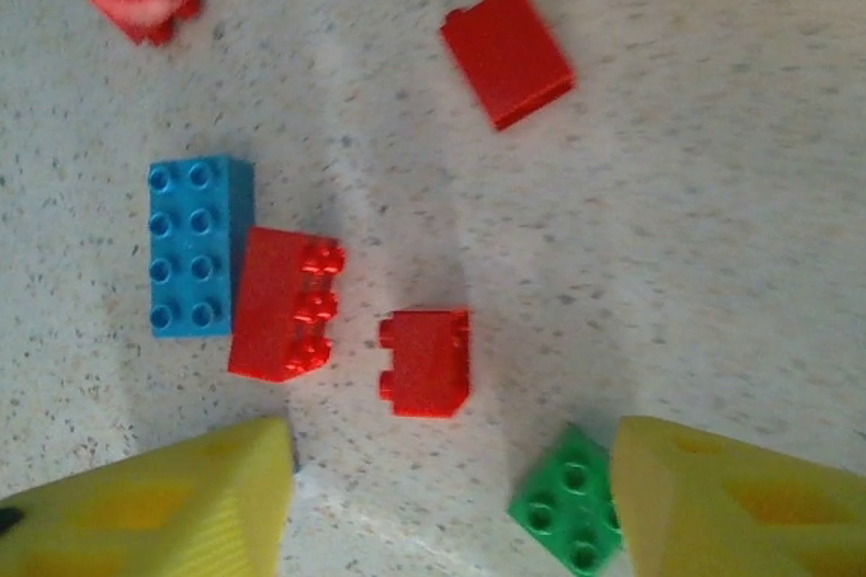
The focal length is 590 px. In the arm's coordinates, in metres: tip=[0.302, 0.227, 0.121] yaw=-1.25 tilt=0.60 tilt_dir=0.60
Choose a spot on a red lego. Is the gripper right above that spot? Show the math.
Red lego: at (505, 50)
Spot straight below the gripper: (511, 364)
Offset right in the image ≈ 0.001 m
Offset up in the image ≈ 0.103 m
Image right, in the arm's axes = (cos(yaw), sin(yaw)) = (cos(-1.25), sin(-1.25)) = (0.315, -0.949)
Image up, in the arm's axes = (-sin(yaw), cos(yaw)) = (0.949, 0.315)
Move = offset right × image right + offset up × image up = 0.001 × (0.315, -0.949) + 0.103 × (0.949, 0.315) = (0.098, 0.031) m
Target = tip + move = (0.302, 0.227) + (0.098, 0.031) = (0.400, 0.258) m
Distance to move = √(0.098² + 0.031²) = 0.103 m
Lined up (within 0.02 m)? 0.103 ≥ 0.02, so no
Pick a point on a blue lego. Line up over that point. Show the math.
Blue lego: at (203, 197)
Spot straight below the gripper: (511, 364)
Offset right in the image ≈ -0.105 m
Offset up in the image ≈ 0.058 m
Image right, in the arm's axes = (cos(yaw), sin(yaw)) = (cos(-1.25), sin(-1.25)) = (0.315, -0.949)
Image up, in the arm's axes = (-sin(yaw), cos(yaw)) = (0.949, 0.315)
Move = offset right × image right + offset up × image up = -0.105 × (0.315, -0.949) + 0.058 × (0.949, 0.315) = (0.022, 0.118) m
Target = tip + move = (0.302, 0.227) + (0.022, 0.118) = (0.324, 0.345) m
Distance to move = √(0.022² + 0.118²) = 0.120 m
Already lined up (within 0.02 m)? 0.120 ≥ 0.02, so no
